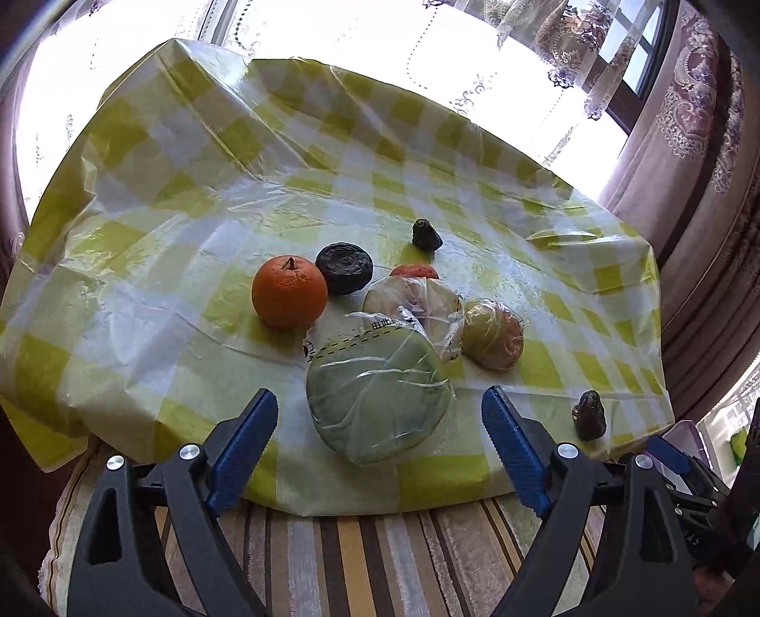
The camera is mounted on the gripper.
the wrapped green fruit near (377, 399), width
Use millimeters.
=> 60 mm
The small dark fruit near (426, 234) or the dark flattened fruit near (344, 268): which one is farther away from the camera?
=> the small dark fruit
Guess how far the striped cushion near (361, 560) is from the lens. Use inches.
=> 3.7 in
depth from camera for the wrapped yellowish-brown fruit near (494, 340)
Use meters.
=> 0.196 m
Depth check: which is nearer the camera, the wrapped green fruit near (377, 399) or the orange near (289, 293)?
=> the wrapped green fruit
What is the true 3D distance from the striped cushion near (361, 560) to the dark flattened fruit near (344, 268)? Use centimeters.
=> 17.2 cm
